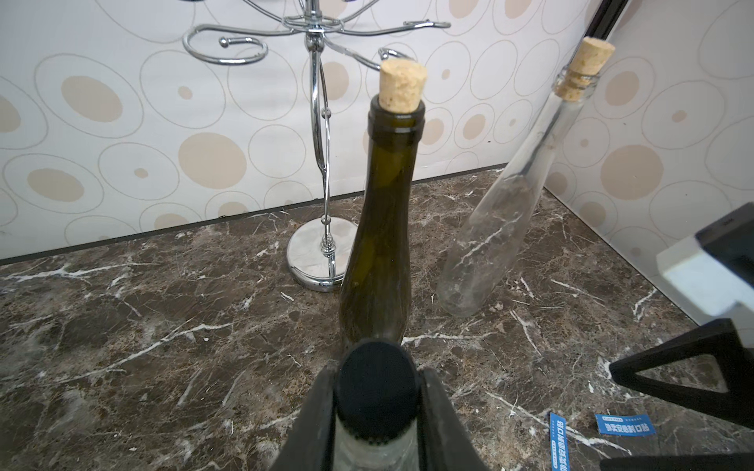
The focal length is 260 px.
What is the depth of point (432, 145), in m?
0.621
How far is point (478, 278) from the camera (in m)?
0.349
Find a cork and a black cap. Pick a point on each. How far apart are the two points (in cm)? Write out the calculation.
Cork: at (401, 74), depth ≈ 11.3 cm
Black cap: at (378, 378), depth ≈ 8.2 cm
Offset across the image ≈ 10.6 cm
Depth offset = 11.3 - 8.2 = 3.1 cm
Total distance = sqrt(offset across the image^2 + depth offset^2) = sqrt(10.6^2 + 3.1^2) = 11.0 cm
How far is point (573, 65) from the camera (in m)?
0.199
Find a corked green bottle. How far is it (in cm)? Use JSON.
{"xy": [375, 291], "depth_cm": 21.2}
